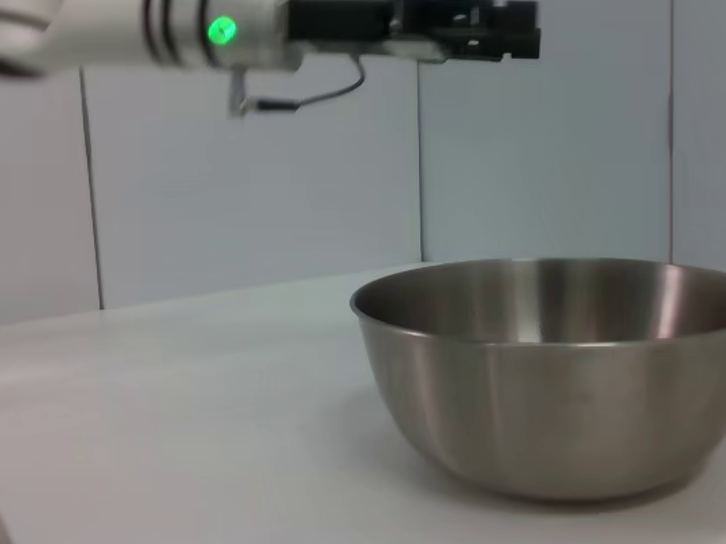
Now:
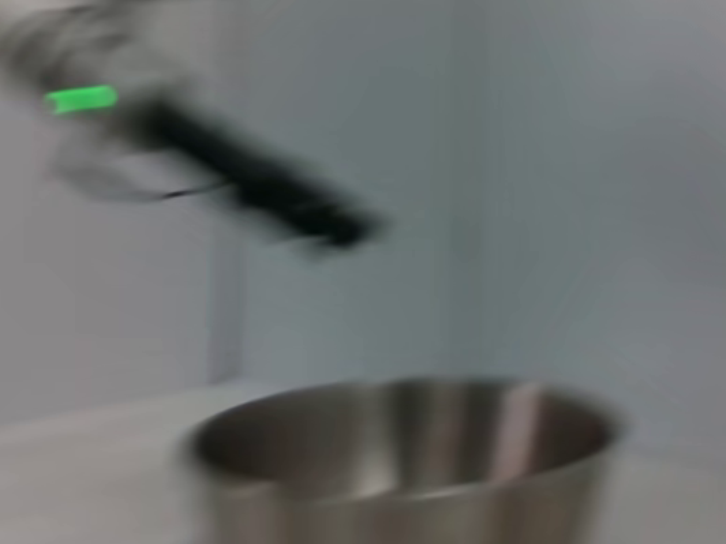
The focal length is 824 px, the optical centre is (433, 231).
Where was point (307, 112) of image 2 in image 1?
out of view
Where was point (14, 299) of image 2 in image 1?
[248, 175]
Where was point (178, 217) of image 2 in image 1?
[389, 101]
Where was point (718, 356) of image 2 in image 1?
out of view
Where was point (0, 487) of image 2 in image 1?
[245, 340]
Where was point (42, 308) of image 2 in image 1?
[272, 185]
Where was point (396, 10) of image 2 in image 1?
out of view
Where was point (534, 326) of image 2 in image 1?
out of view
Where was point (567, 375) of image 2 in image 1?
out of view
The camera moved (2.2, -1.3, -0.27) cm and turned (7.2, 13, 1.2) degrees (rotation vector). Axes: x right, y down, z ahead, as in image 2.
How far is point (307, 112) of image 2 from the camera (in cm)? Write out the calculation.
Match in image 1: out of view, so can't triangulate
Depth ≈ 91.9 cm
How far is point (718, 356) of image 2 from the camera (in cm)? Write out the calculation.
Match in image 1: out of view, so can't triangulate
Depth ≈ 61.4 cm
